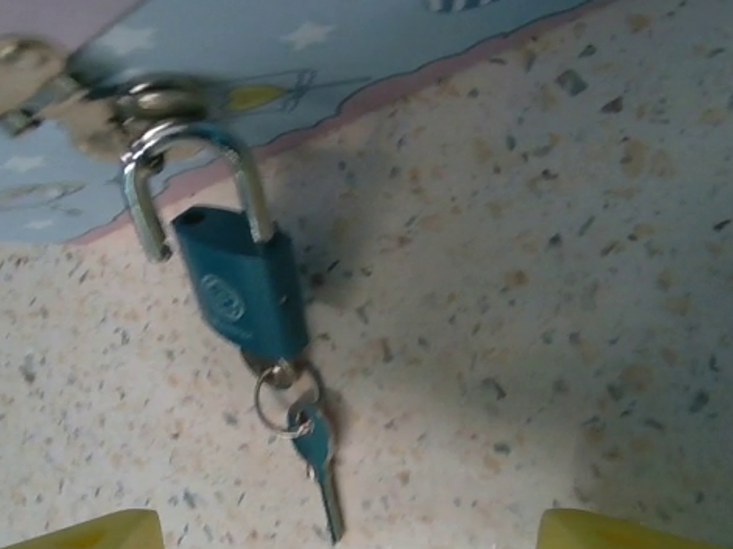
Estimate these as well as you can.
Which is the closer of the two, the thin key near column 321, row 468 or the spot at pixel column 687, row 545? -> spot at pixel column 687, row 545
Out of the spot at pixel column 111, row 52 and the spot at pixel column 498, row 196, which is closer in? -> spot at pixel column 111, row 52
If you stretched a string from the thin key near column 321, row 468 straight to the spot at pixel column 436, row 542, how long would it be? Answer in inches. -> 1.0
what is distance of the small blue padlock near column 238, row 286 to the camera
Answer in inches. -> 4.1
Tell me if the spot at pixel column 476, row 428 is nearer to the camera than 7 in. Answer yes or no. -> Yes.
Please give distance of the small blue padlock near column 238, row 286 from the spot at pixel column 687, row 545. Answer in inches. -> 3.0
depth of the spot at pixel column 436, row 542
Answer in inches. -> 4.5
